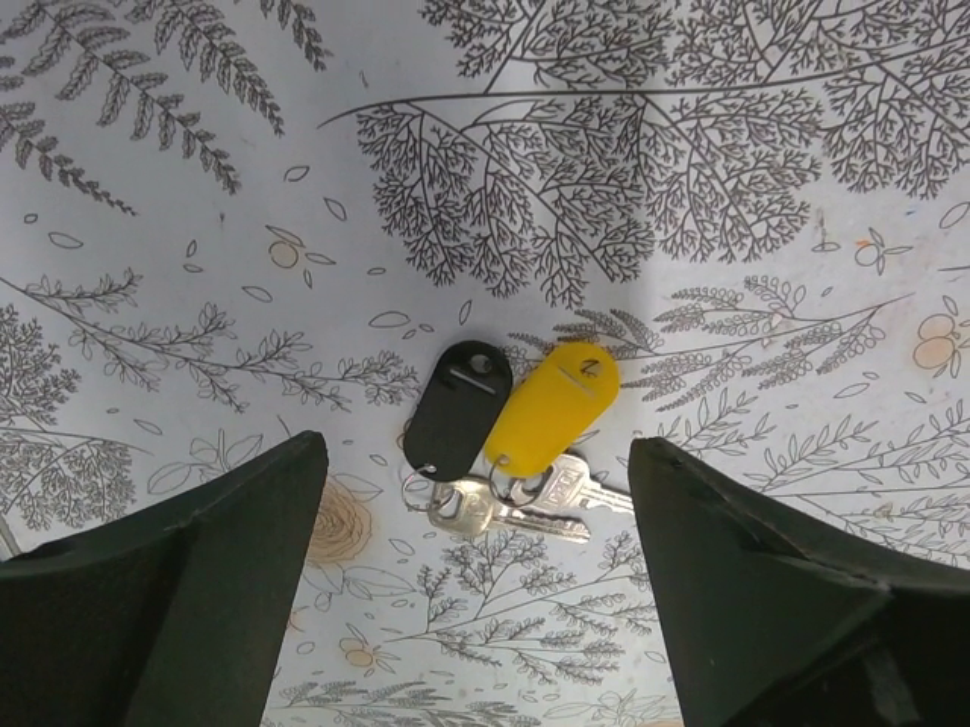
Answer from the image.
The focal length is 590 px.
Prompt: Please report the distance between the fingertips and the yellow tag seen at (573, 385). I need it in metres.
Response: 0.034 m

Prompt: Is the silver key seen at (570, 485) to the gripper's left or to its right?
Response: right

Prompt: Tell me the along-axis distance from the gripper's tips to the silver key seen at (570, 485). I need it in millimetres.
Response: 8 mm

